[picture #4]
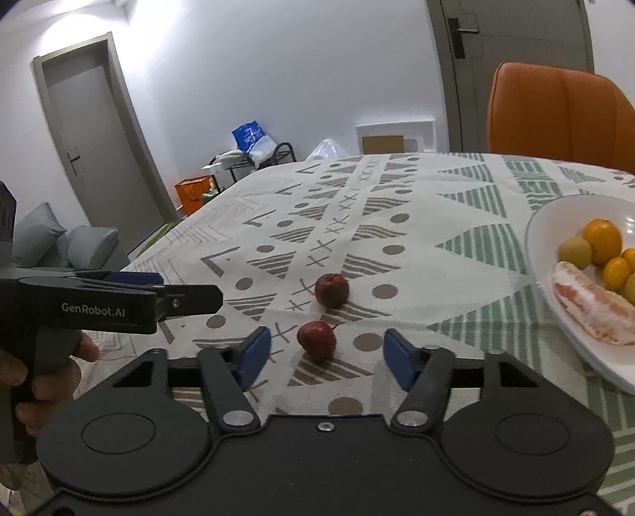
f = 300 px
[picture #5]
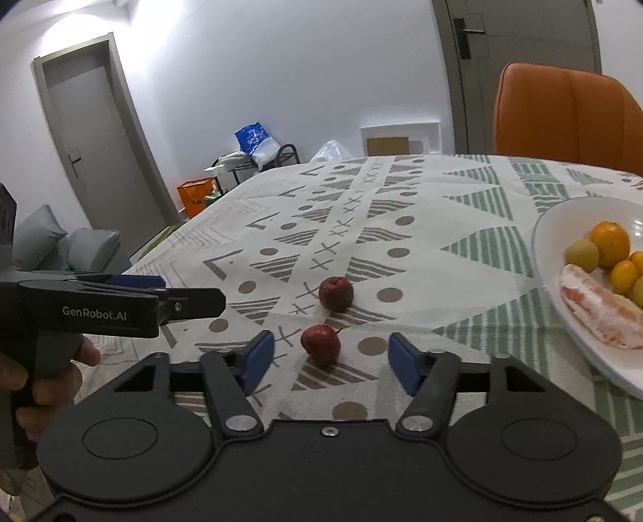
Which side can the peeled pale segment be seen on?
right
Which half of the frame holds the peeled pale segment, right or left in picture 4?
right
